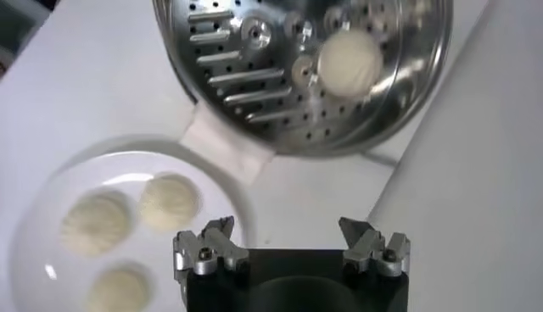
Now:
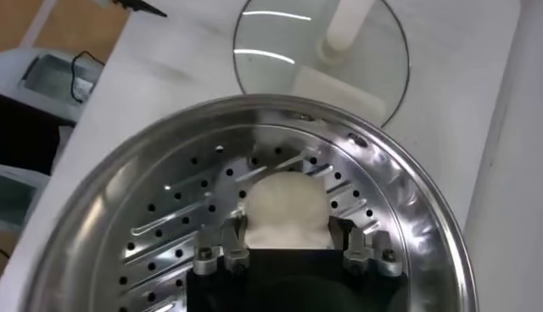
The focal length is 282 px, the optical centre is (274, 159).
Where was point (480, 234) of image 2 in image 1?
[445, 107]
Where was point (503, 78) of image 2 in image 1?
out of view
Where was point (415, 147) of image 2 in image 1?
hidden
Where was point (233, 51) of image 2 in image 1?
out of view
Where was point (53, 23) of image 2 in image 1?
out of view
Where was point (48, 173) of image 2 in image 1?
[50, 13]
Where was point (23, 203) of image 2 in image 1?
[18, 36]
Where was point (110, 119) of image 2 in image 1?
out of view
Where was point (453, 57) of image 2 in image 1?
out of view
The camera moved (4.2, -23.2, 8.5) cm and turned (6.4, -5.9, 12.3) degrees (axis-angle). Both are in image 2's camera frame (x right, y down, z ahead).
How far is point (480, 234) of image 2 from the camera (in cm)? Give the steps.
Same point in image 1: (445, 107)
Lens distortion: small
Corrected for the turn = (445, 107) rotated by (-6.4, 5.9, -12.3) degrees = (470, 97)
Shift in y = 97 - 234 = -137 px
Pixels from centre = 97 - 159 = -62 px
Depth = (focal length * move down - pixels from centre * move ahead) / shift = (282 * (-23.2) - (-62) * 8.5) / (-137) = (-6542.4 - (-527)) / (-137) = -6015.4 / (-137) = 43.9 cm
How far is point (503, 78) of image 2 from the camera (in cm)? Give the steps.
Same point in image 1: out of view, so can't triangulate
Depth: about 49.8 cm
